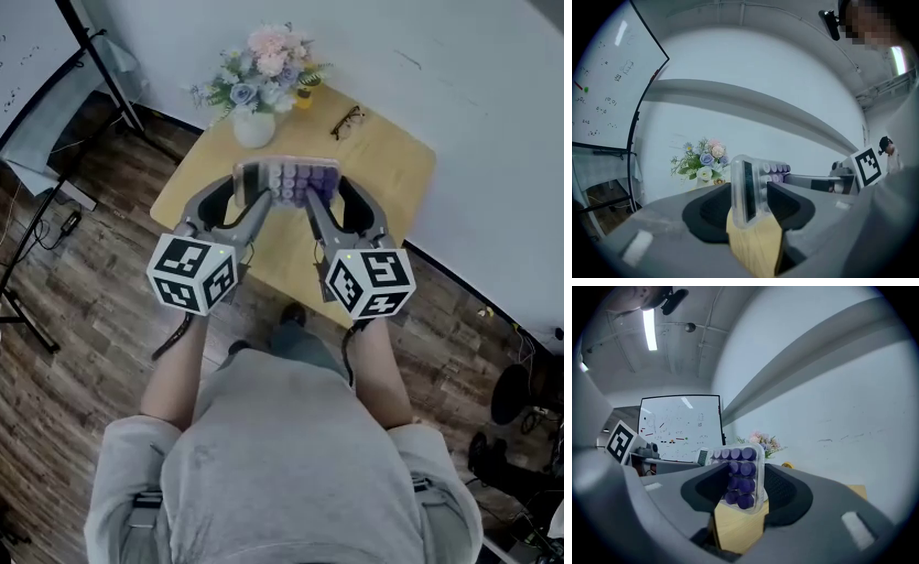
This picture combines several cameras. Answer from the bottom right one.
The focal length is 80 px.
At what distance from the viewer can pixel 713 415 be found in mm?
1030

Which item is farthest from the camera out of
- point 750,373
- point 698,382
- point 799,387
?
point 698,382

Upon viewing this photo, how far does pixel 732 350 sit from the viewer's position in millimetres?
862

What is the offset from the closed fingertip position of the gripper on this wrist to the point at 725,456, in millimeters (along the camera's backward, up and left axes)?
(-1, 6, 23)

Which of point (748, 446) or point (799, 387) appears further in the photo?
point (799, 387)

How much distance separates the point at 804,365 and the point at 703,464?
2.063 ft

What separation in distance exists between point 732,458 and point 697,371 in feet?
9.608

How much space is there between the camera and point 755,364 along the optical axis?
51.0 cm

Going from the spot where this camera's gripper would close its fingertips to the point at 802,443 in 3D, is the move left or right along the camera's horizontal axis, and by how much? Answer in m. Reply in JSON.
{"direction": "right", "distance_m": 0.333}

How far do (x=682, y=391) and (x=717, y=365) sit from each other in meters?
1.340

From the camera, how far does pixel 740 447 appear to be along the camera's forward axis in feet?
0.350

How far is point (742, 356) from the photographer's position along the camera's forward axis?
0.647m

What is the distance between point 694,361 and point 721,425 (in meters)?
2.260

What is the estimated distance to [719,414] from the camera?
1066mm

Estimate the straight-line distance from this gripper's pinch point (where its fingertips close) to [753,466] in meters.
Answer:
0.021

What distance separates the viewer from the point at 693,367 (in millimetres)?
1992

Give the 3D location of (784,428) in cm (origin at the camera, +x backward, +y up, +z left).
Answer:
(-52.3, -3.7, -25.4)

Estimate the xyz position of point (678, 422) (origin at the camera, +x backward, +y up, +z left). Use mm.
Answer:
(-822, 5, 826)

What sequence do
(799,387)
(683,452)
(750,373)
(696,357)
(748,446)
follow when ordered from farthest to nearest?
1. (696,357)
2. (683,452)
3. (750,373)
4. (799,387)
5. (748,446)

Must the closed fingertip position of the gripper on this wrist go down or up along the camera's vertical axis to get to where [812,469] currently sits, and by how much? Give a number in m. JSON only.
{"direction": "down", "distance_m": 0.208}

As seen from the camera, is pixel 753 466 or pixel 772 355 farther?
pixel 772 355

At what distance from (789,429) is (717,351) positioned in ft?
7.352

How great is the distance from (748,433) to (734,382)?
0.577 metres

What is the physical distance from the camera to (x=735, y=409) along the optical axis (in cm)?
111.8

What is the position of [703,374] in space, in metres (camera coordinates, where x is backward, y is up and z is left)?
(-2.164, 1.526, 1.335)

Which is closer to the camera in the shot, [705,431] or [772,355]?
[772,355]

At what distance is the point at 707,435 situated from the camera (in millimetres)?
944
